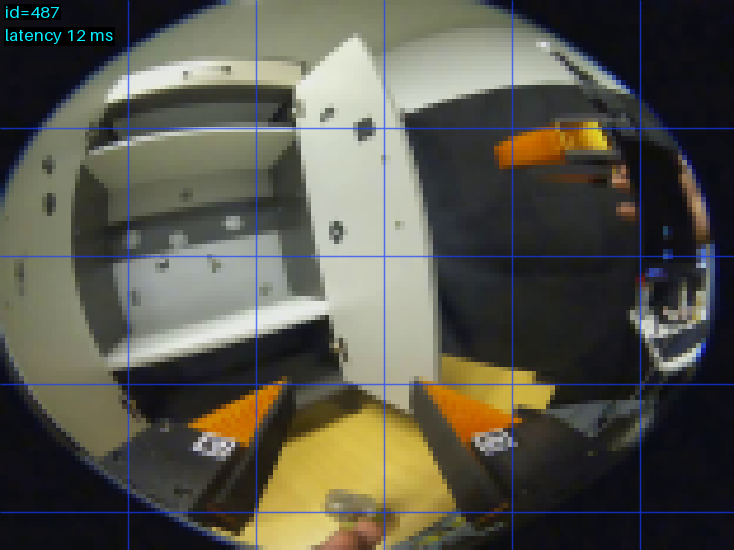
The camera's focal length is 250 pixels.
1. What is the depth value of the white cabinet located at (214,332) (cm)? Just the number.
37.9
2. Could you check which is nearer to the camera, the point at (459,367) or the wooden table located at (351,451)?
wooden table located at (351,451)
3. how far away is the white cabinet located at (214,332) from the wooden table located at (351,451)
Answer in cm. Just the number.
38.9
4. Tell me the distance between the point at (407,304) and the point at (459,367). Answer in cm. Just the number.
49.0
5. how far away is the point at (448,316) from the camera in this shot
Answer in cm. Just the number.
106.8
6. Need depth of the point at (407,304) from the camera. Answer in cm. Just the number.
29.3
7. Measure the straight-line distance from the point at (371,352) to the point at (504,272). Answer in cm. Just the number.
105.0
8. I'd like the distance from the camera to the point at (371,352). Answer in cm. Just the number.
37.2
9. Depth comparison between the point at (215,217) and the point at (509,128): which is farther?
point at (509,128)
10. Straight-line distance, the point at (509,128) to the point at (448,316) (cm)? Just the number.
112.9
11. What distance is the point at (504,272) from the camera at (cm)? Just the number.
113.2
